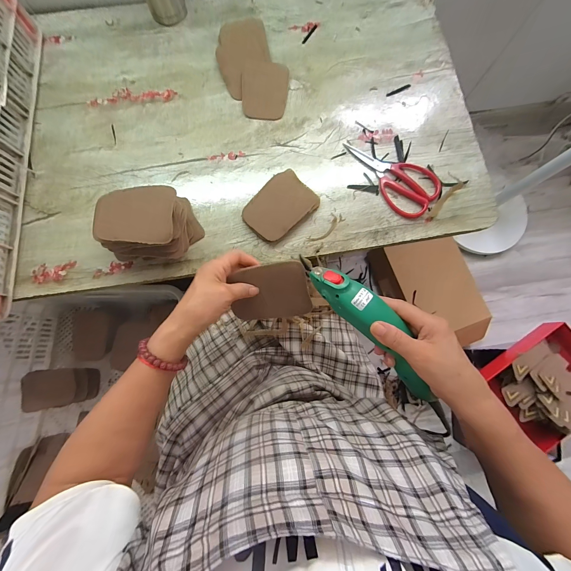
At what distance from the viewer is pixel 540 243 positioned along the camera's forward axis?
103.7cm

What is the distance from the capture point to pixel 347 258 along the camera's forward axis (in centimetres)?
102.0

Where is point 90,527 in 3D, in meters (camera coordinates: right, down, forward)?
(-0.155, 0.191, 0.207)

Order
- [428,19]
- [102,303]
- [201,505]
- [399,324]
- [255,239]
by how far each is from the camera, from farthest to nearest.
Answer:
[102,303] → [428,19] → [255,239] → [399,324] → [201,505]

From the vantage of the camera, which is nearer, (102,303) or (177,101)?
(177,101)

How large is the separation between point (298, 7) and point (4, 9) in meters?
0.546

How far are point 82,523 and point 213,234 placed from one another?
38.2 centimetres

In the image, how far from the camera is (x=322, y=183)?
48.5cm

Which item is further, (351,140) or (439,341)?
(351,140)

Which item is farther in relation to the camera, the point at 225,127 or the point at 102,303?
the point at 102,303

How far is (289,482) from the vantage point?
19.3 centimetres

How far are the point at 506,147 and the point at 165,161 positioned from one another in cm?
135.9

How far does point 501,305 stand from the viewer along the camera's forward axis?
100.7cm

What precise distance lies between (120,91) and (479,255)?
122.4cm

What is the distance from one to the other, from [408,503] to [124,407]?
27.4 cm

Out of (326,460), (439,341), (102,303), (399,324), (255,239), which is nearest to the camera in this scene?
(326,460)

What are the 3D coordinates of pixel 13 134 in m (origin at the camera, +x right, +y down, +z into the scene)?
(-0.489, -0.271, 0.471)

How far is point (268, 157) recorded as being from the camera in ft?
1.619

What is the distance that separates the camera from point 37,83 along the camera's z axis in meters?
0.519

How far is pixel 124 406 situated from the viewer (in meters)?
0.274

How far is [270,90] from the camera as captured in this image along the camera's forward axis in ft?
1.696

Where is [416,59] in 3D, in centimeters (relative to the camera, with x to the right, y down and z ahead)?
(27.3, -47.0, 54.4)

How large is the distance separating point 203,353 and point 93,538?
0.884 ft
